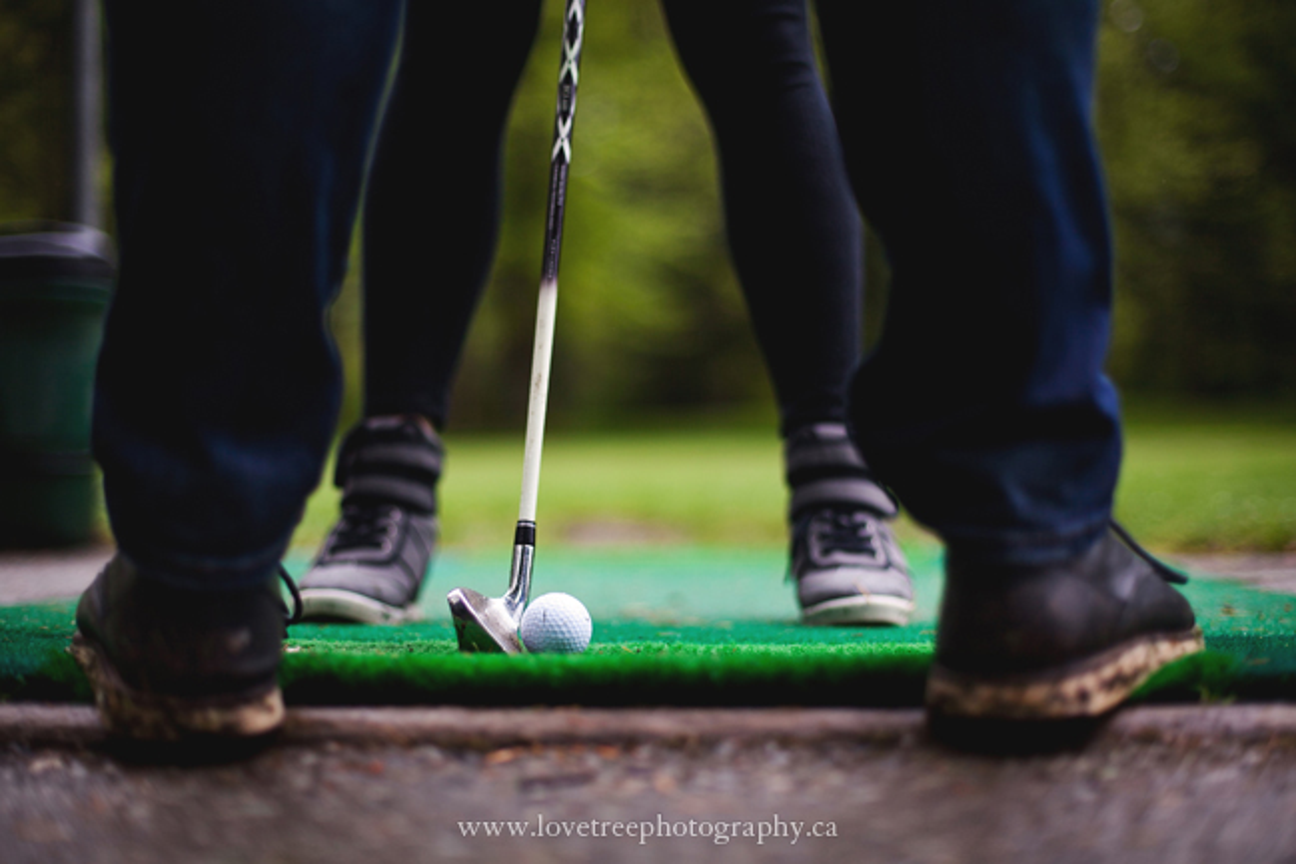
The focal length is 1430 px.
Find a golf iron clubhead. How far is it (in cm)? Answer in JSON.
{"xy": [496, 611], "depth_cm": 93.7}
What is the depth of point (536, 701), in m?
0.780
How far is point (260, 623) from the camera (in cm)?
74.0
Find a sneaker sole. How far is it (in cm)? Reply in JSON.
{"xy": [1059, 683], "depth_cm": 71.7}
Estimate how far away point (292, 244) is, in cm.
72.5
